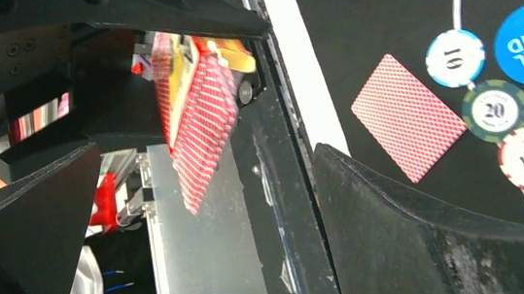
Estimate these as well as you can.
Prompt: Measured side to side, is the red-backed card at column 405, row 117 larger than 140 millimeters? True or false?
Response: False.

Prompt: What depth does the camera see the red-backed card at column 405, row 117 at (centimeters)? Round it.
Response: Looks like 30 centimeters.

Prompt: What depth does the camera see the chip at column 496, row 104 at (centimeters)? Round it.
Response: Looks like 24 centimeters.

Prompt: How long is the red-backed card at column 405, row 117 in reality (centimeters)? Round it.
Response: Looks like 9 centimeters.

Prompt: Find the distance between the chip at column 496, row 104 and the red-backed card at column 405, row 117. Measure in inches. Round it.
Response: Looks like 3 inches.

